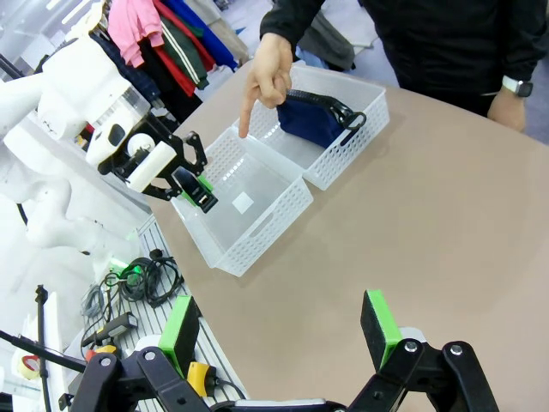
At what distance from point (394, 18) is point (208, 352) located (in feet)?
2.673

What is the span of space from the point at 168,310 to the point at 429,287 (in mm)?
676

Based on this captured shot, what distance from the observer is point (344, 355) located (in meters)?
0.379

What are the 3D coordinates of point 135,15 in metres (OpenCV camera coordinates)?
(-0.828, -1.164, 1.449)

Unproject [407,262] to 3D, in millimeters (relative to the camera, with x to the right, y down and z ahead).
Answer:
(184, 70, 404)

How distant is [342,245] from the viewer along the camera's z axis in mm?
471

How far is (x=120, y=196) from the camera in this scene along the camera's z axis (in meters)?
2.070

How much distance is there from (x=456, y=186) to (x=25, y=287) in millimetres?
2101

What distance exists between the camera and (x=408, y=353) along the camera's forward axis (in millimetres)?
88

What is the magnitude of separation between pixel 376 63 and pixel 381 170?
202.8 cm

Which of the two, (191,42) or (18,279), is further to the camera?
(191,42)

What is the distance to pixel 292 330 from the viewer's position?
1.439 ft

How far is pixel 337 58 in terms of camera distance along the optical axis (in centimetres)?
201.3

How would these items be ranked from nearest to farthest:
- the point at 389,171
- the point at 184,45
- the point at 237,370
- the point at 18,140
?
the point at 237,370 → the point at 389,171 → the point at 18,140 → the point at 184,45

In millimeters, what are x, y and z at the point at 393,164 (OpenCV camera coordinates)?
(200, -80, 498)

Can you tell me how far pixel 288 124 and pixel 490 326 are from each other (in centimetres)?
54.2

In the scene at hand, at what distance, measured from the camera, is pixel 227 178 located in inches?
28.26

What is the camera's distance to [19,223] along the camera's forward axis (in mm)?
1361

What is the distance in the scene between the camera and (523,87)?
0.408 meters

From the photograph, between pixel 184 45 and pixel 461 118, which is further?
pixel 184 45

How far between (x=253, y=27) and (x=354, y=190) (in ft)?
15.455

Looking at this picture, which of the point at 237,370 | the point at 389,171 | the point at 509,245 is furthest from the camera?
the point at 389,171

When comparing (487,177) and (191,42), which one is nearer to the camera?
(487,177)
